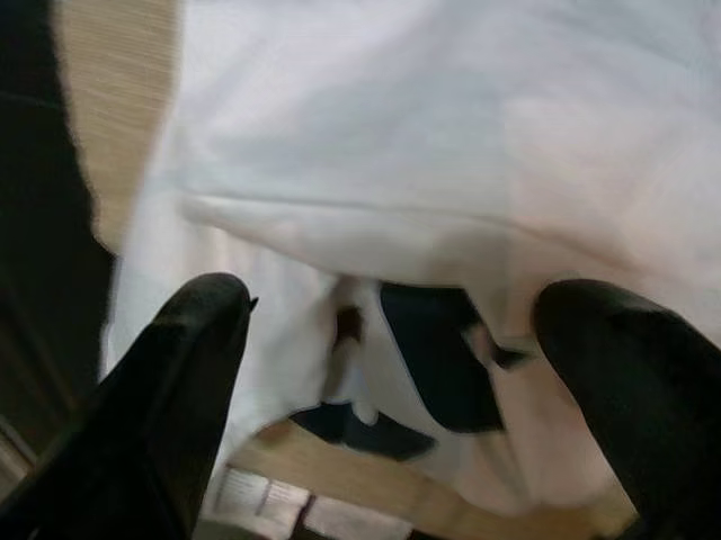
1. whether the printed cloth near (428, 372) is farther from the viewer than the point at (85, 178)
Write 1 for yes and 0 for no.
0
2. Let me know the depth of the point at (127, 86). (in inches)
6.7in, roughly.
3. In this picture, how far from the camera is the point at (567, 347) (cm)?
Depth: 9.3cm.
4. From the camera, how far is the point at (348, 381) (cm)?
Around 19.3cm.
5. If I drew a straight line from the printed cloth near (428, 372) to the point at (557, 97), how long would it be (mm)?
~91mm
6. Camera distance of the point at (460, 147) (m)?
Depth: 0.106m.
